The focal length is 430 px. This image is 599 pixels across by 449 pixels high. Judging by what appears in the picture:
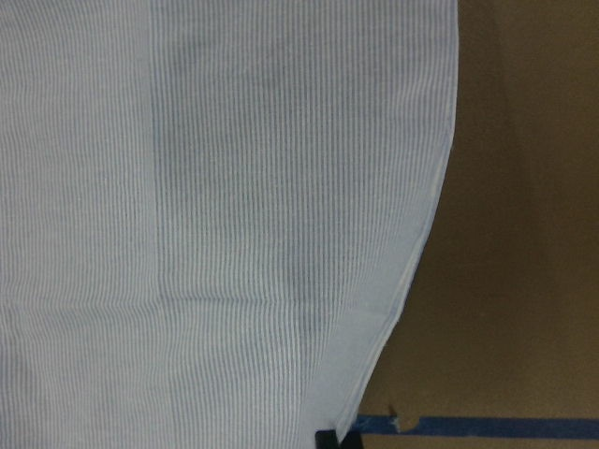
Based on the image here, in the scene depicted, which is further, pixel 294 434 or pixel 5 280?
pixel 5 280

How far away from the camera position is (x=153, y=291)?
23.0 cm

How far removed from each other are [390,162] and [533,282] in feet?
0.28

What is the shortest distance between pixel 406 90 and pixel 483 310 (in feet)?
0.36

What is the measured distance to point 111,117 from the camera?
0.758 feet

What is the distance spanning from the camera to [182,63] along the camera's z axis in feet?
0.73

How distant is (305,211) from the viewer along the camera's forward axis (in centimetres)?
21.5

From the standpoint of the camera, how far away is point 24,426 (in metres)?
0.25

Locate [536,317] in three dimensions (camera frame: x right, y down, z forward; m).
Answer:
(0.109, 0.044, 0.200)

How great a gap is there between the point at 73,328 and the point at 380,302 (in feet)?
0.56

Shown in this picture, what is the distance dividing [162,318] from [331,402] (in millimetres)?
104

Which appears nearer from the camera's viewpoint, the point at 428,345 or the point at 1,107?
the point at 428,345

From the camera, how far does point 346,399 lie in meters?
0.18

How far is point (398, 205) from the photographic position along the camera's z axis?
0.680 feet

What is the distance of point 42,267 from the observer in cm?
24.3

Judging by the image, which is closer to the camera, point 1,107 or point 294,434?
point 294,434

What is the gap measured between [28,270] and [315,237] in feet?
0.54

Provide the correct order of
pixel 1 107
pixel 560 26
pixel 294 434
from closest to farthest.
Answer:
pixel 560 26 → pixel 294 434 → pixel 1 107

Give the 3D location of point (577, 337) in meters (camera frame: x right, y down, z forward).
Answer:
(0.126, 0.052, 0.197)

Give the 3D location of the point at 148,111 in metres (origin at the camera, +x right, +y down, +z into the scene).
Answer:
(-0.080, -0.058, 0.226)

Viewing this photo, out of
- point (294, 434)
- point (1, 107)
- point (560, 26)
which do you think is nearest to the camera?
point (560, 26)

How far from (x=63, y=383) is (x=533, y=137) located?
0.910 ft

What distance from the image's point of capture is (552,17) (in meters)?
0.19
